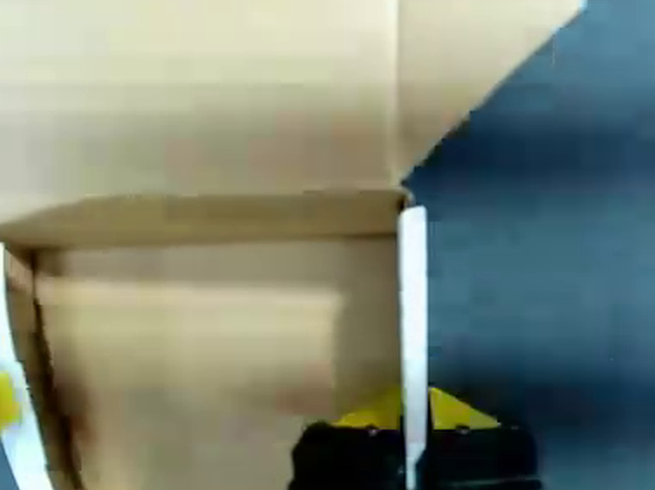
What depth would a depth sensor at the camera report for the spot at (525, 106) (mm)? 106
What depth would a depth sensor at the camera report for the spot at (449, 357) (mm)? 105
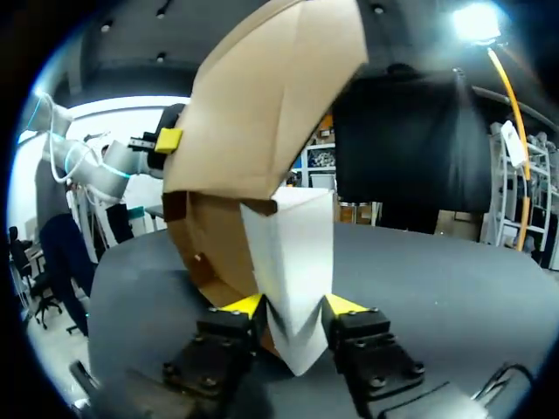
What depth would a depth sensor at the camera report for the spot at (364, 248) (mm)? 374
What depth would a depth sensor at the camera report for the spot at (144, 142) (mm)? 171
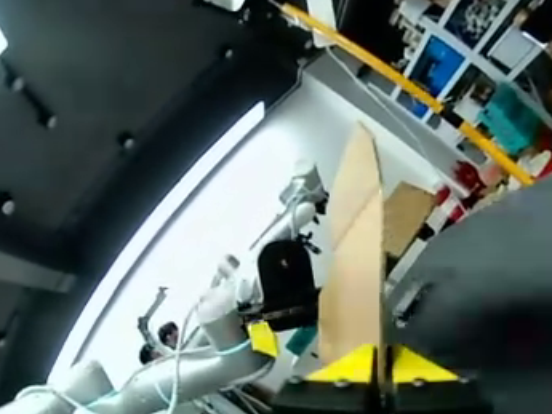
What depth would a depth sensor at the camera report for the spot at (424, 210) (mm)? 1318
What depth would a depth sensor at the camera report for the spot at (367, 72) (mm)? 3552
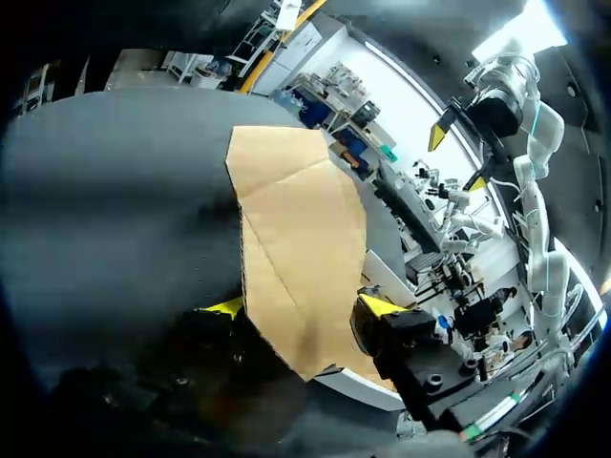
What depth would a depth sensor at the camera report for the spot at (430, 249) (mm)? 1320
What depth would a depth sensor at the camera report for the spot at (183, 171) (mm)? 195
